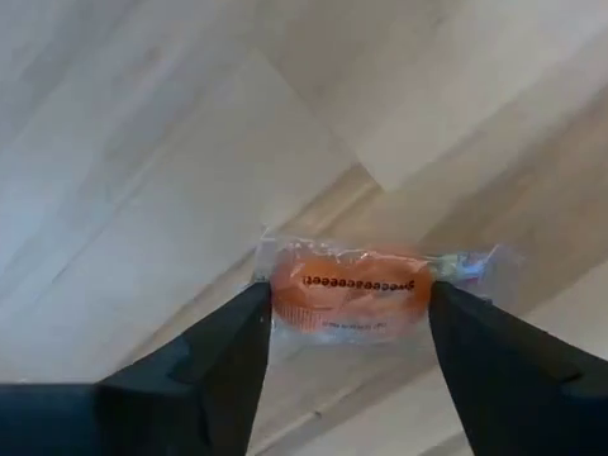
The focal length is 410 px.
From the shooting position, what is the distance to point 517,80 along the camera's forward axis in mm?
86

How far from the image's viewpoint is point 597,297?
11.2cm

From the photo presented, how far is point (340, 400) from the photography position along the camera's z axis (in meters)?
0.129

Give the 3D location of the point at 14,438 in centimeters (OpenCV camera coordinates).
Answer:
(-2.6, 1.9, 3.7)

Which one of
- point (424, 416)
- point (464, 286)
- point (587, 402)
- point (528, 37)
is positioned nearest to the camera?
point (587, 402)

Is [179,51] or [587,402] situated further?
[179,51]

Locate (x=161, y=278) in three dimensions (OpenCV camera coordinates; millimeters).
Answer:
(-37, 13, 107)

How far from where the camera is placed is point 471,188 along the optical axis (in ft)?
0.318

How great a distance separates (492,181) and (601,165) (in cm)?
2.6

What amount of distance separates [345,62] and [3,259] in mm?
95

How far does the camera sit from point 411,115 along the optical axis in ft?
0.292

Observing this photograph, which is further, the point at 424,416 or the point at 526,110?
the point at 424,416

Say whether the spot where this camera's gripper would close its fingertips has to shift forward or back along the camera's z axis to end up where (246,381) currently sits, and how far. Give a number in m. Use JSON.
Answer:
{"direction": "back", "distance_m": 0.028}

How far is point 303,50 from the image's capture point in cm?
8.3

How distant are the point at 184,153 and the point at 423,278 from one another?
6.6cm

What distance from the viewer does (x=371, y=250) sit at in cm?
10.3

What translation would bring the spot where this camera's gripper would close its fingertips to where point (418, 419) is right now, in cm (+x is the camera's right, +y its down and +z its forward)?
(2.4, 4.4, 2.5)

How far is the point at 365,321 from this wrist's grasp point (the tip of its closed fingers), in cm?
0.6

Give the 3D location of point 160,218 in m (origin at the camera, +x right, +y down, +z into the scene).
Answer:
(-0.034, -0.002, 0.099)

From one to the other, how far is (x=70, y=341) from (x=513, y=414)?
11.1 centimetres

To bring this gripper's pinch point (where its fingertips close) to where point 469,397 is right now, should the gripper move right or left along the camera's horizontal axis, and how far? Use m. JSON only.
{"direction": "right", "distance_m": 0.020}

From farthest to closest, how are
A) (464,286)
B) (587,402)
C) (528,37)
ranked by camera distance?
(464,286)
(528,37)
(587,402)

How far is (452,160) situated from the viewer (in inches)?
3.68

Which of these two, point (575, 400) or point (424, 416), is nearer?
point (575, 400)

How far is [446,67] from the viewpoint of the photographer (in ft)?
0.278

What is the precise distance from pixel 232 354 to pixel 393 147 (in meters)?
0.056
